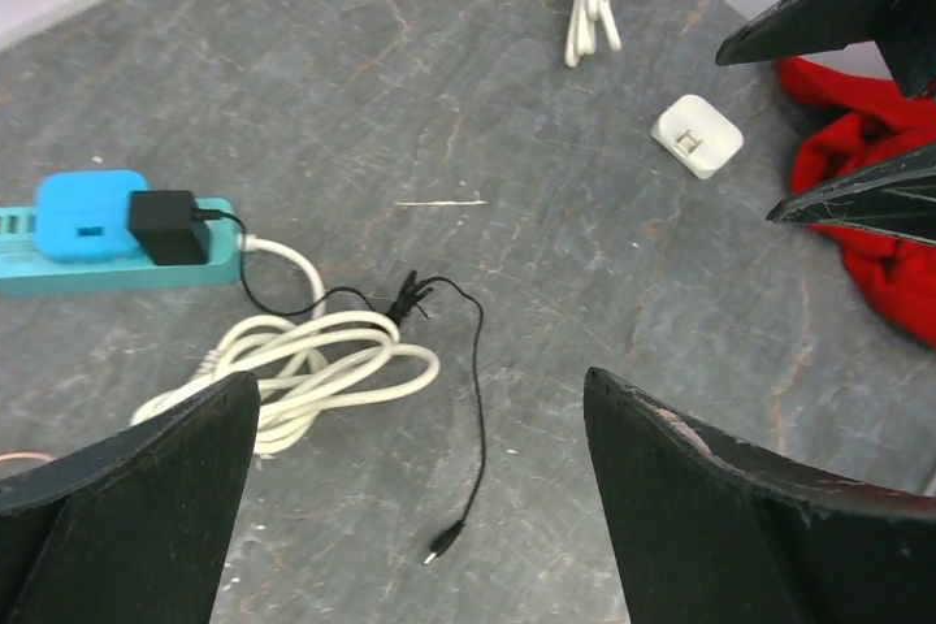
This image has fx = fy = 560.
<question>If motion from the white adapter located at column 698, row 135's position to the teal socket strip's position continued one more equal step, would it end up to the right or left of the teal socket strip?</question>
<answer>Left</answer>
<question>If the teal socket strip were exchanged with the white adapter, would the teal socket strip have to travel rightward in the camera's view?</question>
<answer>Yes</answer>
